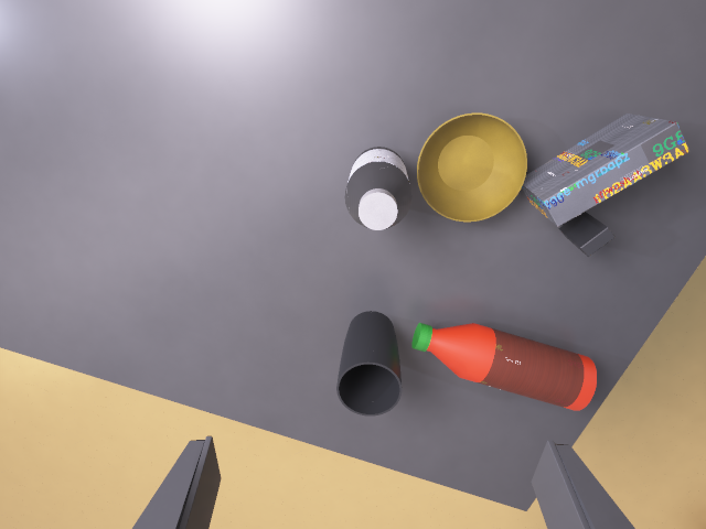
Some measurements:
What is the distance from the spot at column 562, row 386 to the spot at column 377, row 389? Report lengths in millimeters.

197 mm

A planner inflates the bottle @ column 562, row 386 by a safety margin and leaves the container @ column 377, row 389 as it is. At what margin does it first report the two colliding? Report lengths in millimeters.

16 mm

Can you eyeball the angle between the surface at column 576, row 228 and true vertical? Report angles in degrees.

0 deg

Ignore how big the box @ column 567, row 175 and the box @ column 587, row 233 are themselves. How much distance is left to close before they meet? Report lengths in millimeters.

37 mm

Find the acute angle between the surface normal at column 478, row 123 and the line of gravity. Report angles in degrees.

51 deg

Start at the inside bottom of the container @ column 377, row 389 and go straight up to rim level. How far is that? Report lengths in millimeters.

107 mm

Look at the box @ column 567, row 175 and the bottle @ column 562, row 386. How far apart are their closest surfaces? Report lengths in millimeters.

140 mm

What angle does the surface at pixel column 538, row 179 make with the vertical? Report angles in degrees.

0 deg

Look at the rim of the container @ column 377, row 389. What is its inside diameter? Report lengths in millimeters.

59 mm

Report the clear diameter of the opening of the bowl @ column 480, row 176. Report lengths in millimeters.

101 mm

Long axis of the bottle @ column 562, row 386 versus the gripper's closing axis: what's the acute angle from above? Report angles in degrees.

15 deg

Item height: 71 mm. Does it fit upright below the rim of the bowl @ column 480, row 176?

No

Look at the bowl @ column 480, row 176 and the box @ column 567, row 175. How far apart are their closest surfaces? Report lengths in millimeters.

5 mm

